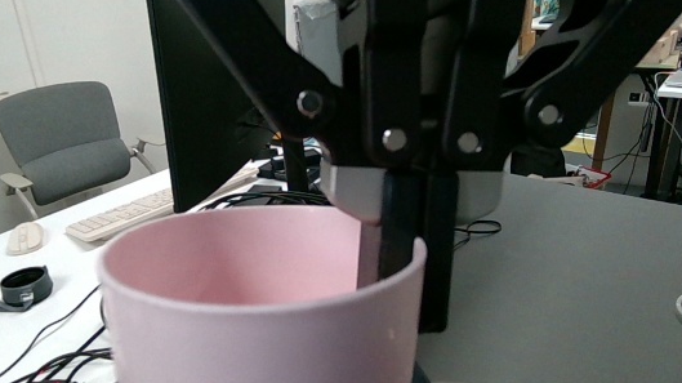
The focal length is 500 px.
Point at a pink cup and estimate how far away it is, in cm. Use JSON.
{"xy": [264, 373], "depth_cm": 8.4}
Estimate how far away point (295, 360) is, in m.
0.09
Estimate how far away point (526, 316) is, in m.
0.68
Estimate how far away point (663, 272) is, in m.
0.75
